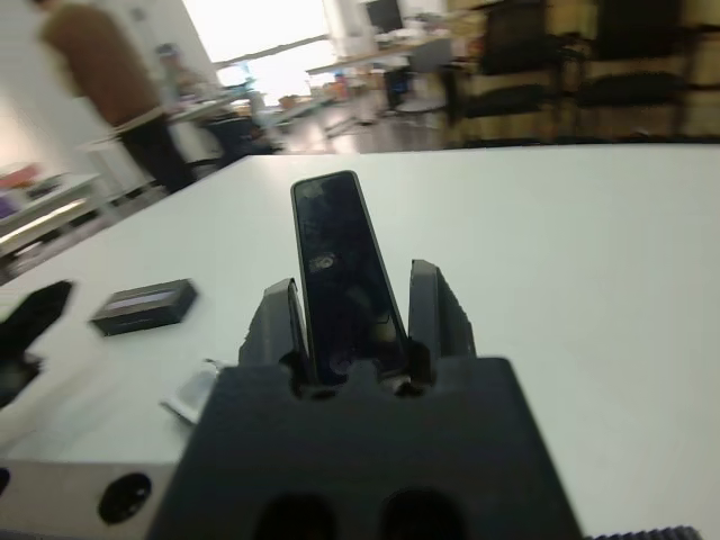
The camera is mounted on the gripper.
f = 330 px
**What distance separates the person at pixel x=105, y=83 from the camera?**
About 174 centimeters.

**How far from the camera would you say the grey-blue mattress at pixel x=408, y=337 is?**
No grey-blue mattress in this image.

